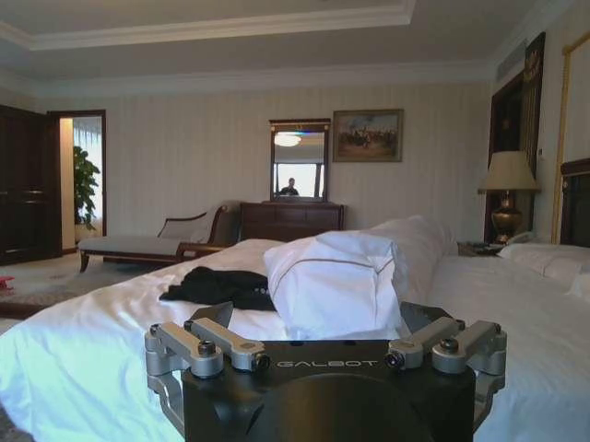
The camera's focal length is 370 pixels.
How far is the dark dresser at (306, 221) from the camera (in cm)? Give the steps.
Actual span ≈ 114.1 cm
Opposite edges: (240, 220), (344, 222)
Span in pixels = sqrt((344 - 240)^2 + (222 - 220)^2) = 104 px
Distance from the camera = focal length * actual span / span in pixels = 370 * 114.1 / 104 = 405.9 cm
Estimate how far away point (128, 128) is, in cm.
473.5
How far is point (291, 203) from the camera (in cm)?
434.7
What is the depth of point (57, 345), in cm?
80.5
